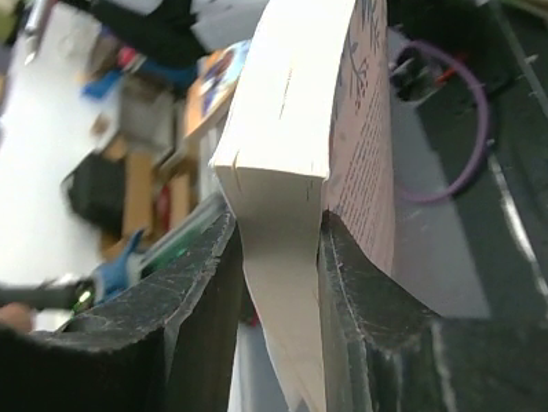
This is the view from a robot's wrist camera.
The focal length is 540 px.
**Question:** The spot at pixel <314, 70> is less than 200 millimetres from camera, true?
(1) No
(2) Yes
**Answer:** 2

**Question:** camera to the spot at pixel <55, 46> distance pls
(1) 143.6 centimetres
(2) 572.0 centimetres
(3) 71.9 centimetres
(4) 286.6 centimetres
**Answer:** 4

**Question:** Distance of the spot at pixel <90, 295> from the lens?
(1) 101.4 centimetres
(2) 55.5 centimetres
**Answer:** 1

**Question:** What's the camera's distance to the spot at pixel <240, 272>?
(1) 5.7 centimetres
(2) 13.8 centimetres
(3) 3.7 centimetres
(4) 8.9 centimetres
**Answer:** 2

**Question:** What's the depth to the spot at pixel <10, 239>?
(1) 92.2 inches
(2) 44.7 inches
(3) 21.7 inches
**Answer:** 1

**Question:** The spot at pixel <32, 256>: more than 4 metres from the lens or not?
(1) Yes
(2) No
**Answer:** 2

